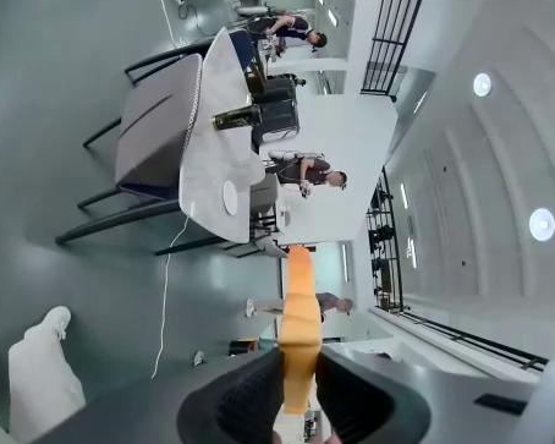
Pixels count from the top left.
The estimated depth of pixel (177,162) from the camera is 21.9 inches.
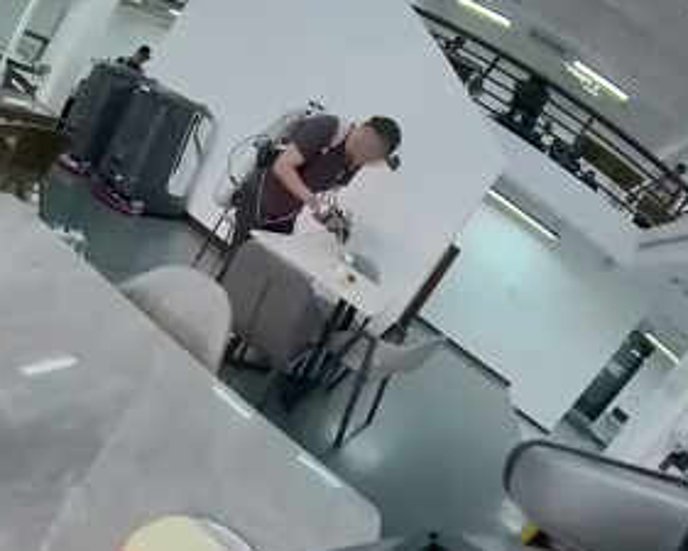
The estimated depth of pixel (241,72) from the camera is 128.6 inches.
